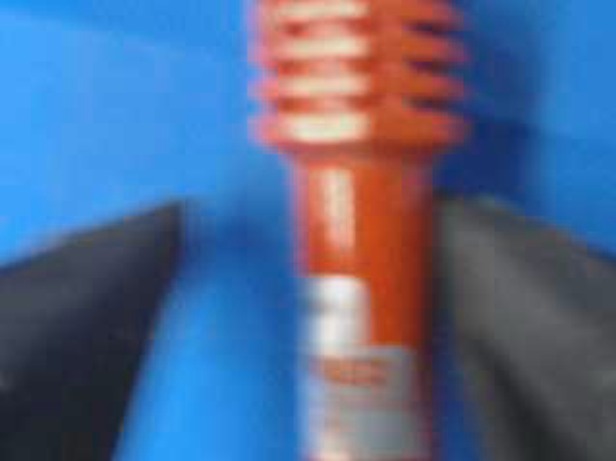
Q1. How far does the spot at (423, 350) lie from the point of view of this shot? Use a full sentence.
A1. In camera coordinates, the spot at (423, 350) has a depth of 151 millimeters.

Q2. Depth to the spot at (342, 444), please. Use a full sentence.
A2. The z-distance from the camera to the spot at (342, 444) is 147 millimeters.

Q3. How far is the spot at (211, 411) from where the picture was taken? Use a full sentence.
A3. The range from the camera to the spot at (211, 411) is 151 millimeters.

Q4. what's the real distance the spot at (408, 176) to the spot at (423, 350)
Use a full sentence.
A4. A string stretched from the spot at (408, 176) to the spot at (423, 350) would measure 21 millimeters.

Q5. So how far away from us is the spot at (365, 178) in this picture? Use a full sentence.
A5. The estimated depth of the spot at (365, 178) from the camera is 145 millimeters.

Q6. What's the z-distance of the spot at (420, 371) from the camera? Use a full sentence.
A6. The range from the camera to the spot at (420, 371) is 149 millimeters.

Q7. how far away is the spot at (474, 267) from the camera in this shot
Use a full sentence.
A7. From the look of it, the spot at (474, 267) is 134 millimeters from the camera.

